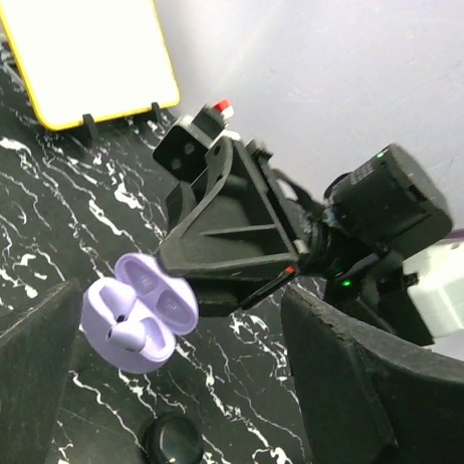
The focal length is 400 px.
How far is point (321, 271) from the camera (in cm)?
30.3
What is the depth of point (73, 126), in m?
0.46
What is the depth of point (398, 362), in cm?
7.6
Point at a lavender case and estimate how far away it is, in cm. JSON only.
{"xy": [160, 308], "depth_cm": 18.8}
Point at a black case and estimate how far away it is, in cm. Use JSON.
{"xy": [173, 446], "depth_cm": 30.2}
